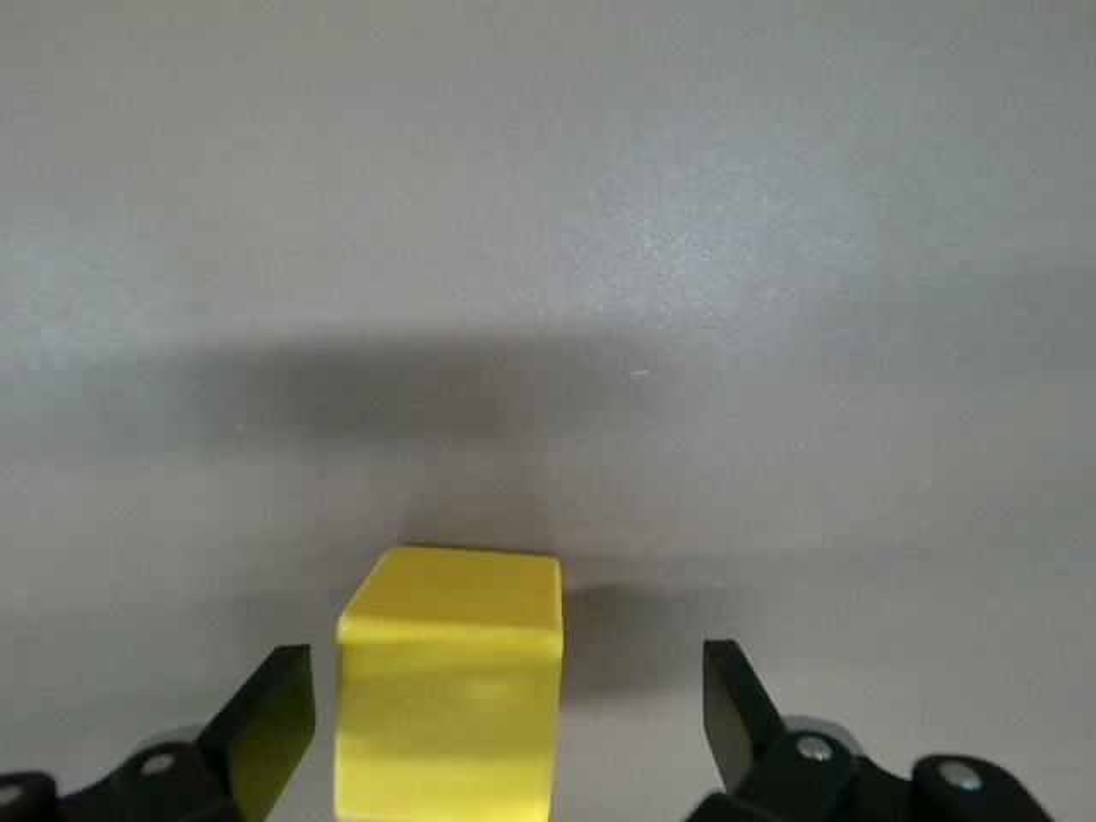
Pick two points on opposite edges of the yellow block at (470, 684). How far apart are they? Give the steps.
Real size ≈ 4.5 cm
Opposite edges: (340, 682), (559, 687)
Apparent size = √((559 - 340)² + (687 - 682)²) = 219 px
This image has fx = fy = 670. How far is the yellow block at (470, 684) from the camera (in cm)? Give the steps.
Depth = focal length × real size / apparent size = 670 × 4.5 / 219 = 13.8 cm
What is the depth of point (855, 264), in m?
0.170
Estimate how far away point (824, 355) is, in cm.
17.3
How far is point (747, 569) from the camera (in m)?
0.180
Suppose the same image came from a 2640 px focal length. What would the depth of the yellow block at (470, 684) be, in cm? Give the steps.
Depth = focal length × real size / apparent size = 2640 × 4.5 / 219 = 54.2 cm
